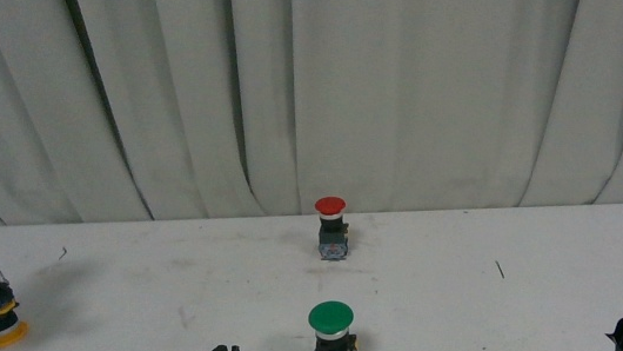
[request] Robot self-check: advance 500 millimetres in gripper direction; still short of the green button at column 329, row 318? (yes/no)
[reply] No
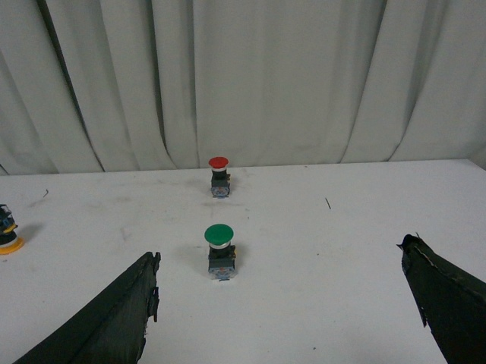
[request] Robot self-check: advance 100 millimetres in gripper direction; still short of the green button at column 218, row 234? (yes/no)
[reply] Yes
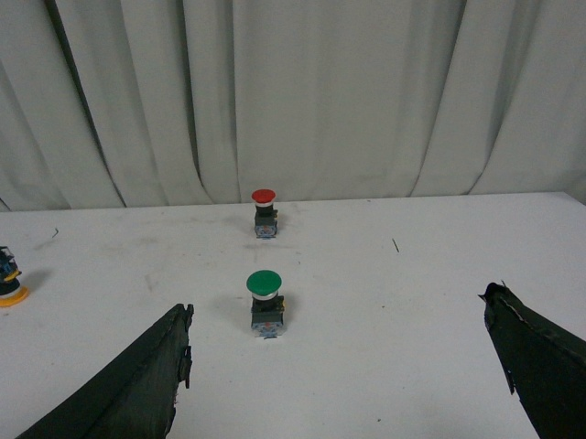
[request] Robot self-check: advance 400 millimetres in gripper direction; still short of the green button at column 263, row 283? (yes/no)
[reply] No
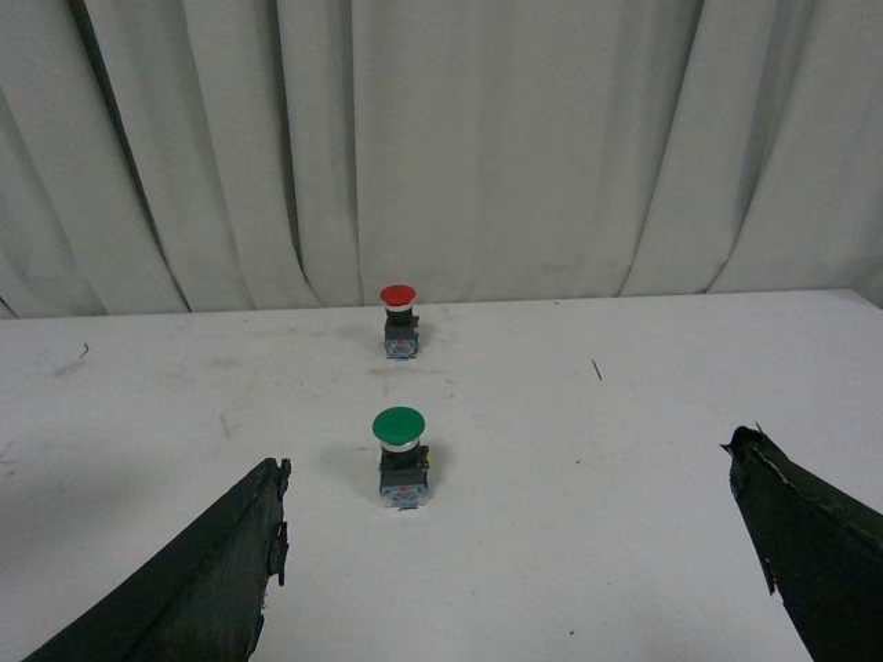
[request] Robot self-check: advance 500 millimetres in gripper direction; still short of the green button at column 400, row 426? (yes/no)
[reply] No
